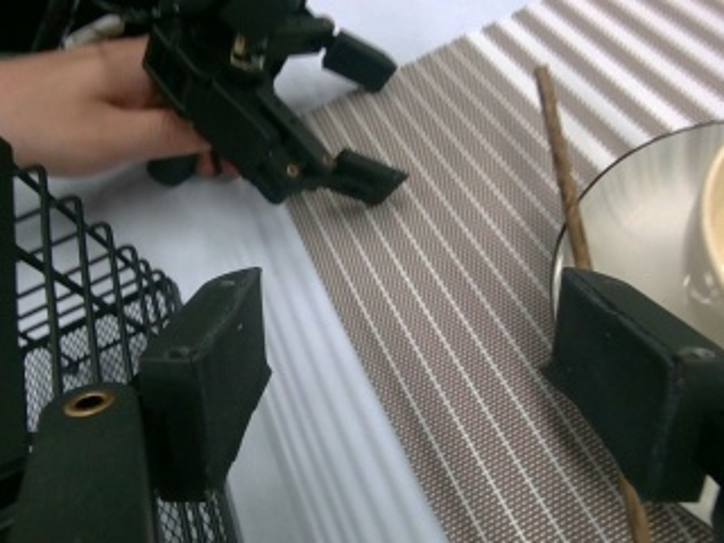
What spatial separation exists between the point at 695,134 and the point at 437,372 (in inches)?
6.08

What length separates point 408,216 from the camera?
25.8cm

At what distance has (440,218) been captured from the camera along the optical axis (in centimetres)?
25.4

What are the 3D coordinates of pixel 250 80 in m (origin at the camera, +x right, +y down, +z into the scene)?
(-0.050, -0.085, 0.219)

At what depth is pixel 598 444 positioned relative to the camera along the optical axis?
0.189 meters

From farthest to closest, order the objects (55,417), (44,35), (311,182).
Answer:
1. (44,35)
2. (311,182)
3. (55,417)

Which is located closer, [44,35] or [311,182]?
[311,182]

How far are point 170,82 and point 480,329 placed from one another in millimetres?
175

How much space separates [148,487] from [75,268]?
0.265 meters

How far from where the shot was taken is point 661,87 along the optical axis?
10.55 inches

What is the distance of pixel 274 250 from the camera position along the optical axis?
0.265m

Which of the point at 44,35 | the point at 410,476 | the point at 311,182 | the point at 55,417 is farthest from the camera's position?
the point at 44,35

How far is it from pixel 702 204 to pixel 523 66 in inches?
7.13

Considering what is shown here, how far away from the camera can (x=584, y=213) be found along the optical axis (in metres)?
0.208

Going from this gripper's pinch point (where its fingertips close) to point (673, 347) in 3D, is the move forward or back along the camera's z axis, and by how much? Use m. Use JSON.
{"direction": "back", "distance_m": 0.044}

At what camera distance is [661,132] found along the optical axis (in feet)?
0.833

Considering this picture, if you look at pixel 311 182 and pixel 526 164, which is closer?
pixel 311 182

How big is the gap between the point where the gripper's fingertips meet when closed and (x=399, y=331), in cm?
11.8

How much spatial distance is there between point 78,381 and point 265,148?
0.489 ft

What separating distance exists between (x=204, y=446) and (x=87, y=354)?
0.211 meters

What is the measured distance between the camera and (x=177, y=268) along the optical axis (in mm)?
273

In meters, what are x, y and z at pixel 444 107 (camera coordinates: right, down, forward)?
(0.049, -0.098, 0.292)

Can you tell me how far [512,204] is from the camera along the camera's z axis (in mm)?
250

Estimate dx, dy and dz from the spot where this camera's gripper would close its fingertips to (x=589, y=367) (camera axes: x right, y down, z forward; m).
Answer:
(0.030, 0.011, -0.025)

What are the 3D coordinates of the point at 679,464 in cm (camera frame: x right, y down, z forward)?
(4.6, 2.8, 7.0)

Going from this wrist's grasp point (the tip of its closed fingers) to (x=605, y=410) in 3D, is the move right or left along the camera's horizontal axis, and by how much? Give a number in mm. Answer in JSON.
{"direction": "right", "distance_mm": 31}

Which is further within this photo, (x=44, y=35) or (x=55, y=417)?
(x=44, y=35)
